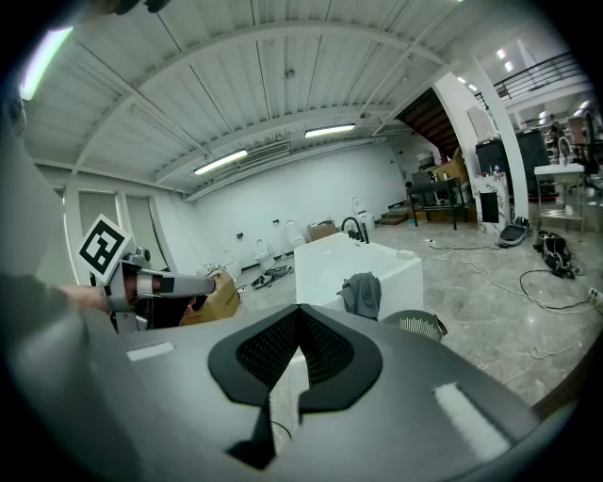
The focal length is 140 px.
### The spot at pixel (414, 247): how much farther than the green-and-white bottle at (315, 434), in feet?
not found

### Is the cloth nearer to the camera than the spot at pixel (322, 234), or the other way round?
cloth

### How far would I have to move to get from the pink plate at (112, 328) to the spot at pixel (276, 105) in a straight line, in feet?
not in this picture

